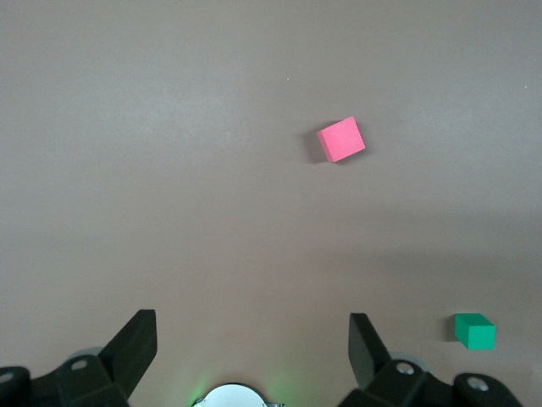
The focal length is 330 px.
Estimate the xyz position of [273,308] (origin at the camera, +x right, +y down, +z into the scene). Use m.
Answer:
(0.001, 0.208, 0.675)

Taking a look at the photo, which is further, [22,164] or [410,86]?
[22,164]

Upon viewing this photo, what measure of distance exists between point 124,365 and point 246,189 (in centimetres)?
52.5

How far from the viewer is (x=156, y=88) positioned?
612 millimetres

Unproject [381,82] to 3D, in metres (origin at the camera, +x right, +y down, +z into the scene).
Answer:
(0.198, -0.228, 0.599)

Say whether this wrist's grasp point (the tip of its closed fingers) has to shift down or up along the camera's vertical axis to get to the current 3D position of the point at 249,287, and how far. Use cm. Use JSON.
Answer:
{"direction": "down", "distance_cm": 10.2}

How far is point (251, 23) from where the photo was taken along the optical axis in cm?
58.9

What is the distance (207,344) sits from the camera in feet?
2.27

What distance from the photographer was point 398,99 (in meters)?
0.60

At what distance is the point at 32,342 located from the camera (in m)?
0.70

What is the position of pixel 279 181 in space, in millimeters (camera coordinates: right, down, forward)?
(10, -50, 633)

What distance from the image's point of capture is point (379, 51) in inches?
23.25

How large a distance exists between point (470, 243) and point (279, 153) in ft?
1.37

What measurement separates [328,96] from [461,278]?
44.7cm

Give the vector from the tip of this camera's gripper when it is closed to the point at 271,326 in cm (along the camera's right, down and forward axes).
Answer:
(0.6, 18.6, 51.7)

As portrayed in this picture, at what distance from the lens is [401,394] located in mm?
92

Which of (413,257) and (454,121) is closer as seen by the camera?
(454,121)

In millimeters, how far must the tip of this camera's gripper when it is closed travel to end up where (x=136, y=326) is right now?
57

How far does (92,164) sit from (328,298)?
53.8 centimetres

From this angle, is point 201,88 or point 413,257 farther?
point 413,257

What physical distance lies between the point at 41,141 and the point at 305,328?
644 millimetres

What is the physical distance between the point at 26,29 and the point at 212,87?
35.6cm

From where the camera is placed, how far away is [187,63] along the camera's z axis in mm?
603

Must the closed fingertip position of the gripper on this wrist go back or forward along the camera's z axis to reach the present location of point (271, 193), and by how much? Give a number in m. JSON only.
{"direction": "forward", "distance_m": 0.473}

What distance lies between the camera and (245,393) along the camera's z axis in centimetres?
69.0
